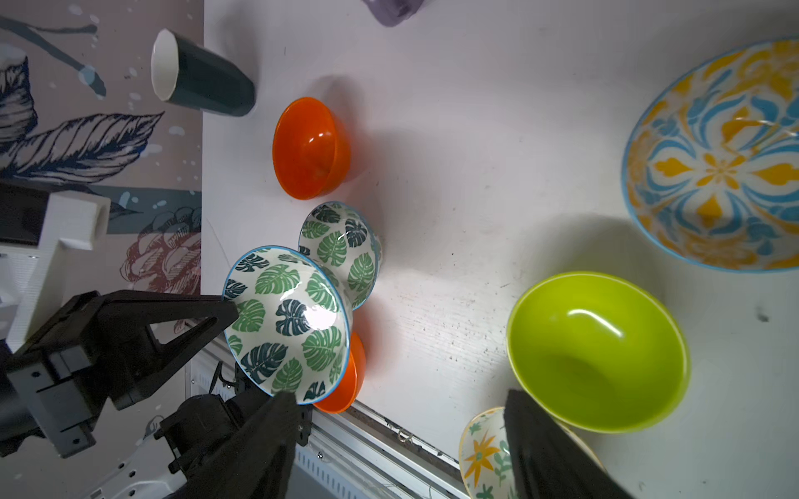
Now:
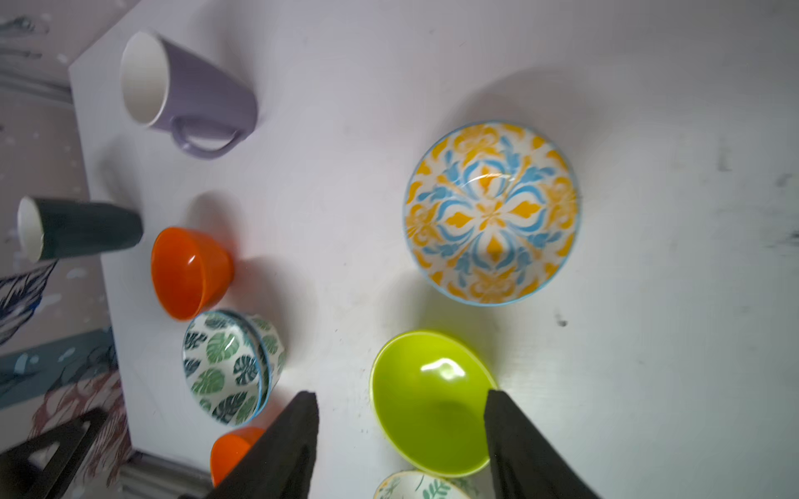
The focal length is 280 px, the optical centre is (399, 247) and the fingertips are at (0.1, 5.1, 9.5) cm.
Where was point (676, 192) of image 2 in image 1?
out of view
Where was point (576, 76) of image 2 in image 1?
out of view
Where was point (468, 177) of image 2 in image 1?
[711, 118]
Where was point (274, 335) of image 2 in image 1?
[378, 241]
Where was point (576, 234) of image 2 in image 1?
out of view
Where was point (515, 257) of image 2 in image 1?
[742, 227]
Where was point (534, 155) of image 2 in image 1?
out of view
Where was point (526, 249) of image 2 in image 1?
[765, 221]
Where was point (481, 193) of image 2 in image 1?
[718, 141]
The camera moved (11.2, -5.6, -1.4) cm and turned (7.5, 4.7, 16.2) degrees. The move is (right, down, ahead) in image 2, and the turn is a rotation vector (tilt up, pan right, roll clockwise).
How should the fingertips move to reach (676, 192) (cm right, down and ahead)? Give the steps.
Same point in image 1: out of view, so can't triangulate
Depth by eye ≈ 19.6 cm
Right of the camera ≈ 19.4 cm
Down from the camera ≈ -3.6 cm
From the fingertips = (right, down, depth) − fingertips = (19.4, -3.6, 19.6) − (0.1, 5.1, 9.5) = (19.3, -8.7, 10.1) cm
Between the fingers? no
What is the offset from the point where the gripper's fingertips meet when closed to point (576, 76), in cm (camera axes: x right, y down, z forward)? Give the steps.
Same point in image 1: out of view, so can't triangulate
Depth by eye ≈ 21.4 cm
Right of the camera ≈ 13.5 cm
Down from the camera ≈ -12.2 cm
From the fingertips = (right, down, depth) − fingertips = (13.5, -12.2, 21.4) − (0.1, 5.1, 9.5) = (13.4, -17.3, 11.9) cm
Between the fingers? no
